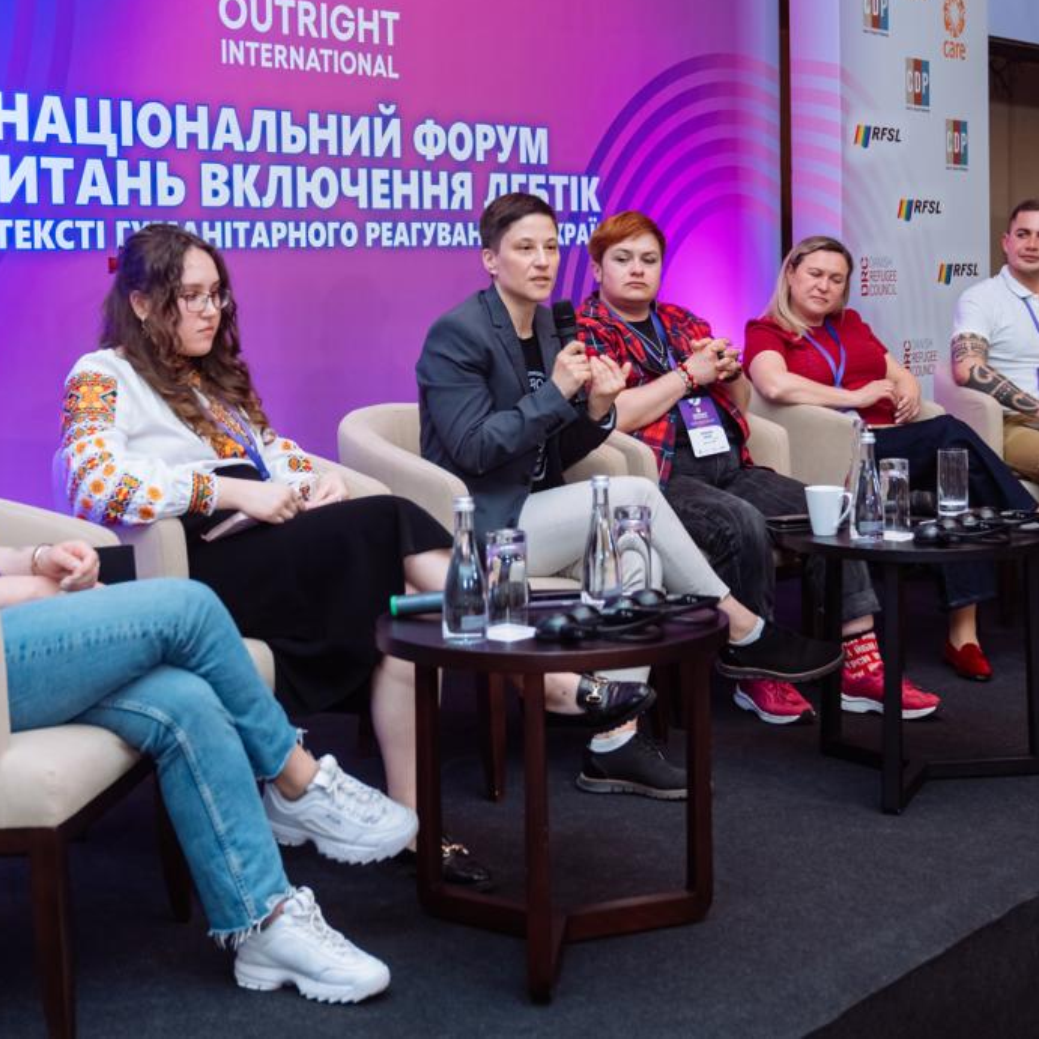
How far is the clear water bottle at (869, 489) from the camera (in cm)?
335.2
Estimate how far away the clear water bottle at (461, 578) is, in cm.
247.5
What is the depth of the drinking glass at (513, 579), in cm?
251.0
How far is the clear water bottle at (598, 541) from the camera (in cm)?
266.8
